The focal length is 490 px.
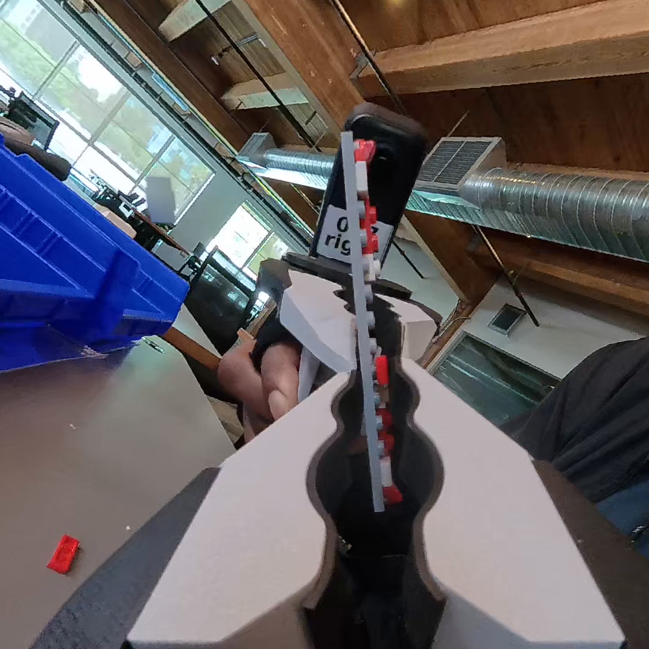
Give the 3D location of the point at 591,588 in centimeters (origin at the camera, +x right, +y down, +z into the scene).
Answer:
(3.9, 3.8, 6.1)

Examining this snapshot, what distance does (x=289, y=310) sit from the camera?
0.200 m

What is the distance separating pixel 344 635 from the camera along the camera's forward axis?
0.995 ft

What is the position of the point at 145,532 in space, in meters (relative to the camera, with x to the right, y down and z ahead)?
(-0.029, 0.035, 0.078)

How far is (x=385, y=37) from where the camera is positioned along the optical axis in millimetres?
4853

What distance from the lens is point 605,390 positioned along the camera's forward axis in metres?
0.359

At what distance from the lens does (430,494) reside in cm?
8.5

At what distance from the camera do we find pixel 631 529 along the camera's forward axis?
10.45 inches

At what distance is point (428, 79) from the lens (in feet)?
13.850

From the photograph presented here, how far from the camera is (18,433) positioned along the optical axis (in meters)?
0.298

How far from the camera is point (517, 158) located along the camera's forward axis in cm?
460.8
